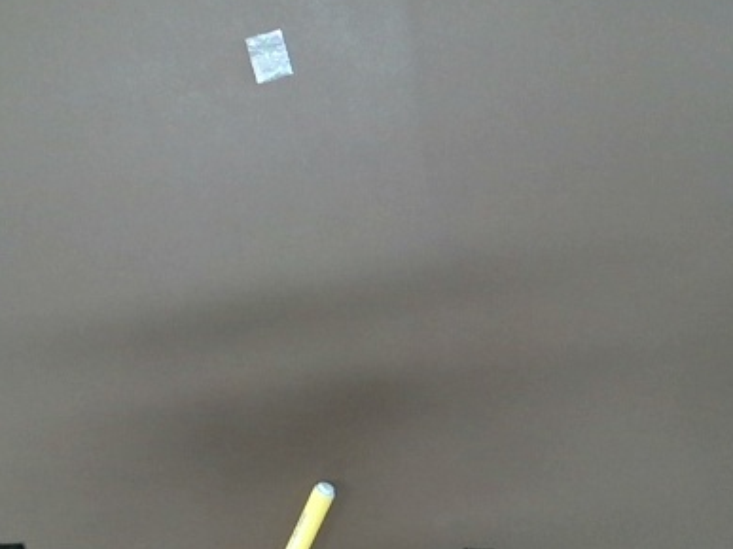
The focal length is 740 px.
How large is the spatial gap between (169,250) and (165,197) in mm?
35

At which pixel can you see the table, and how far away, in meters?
(589, 165), 0.504 meters

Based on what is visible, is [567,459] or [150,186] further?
[567,459]

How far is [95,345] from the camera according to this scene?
0.488 metres

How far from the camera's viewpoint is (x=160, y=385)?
497 millimetres

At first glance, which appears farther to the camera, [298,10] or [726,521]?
[726,521]

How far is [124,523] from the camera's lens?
0.510 metres

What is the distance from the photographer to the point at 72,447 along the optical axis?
497 millimetres

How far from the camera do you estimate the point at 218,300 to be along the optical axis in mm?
492

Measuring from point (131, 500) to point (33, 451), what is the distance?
0.078 metres

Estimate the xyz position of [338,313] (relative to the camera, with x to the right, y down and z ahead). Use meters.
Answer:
(-0.021, 0.027, 0.502)

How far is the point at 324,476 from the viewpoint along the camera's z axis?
52.0cm

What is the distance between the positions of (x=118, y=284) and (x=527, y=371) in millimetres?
288

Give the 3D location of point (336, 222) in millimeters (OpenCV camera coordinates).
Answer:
(-21, -34, 492)

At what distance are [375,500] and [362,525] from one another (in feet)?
0.070

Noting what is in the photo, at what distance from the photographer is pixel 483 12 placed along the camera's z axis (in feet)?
1.577

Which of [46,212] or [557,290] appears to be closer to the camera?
[46,212]

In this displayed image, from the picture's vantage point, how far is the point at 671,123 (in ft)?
1.656
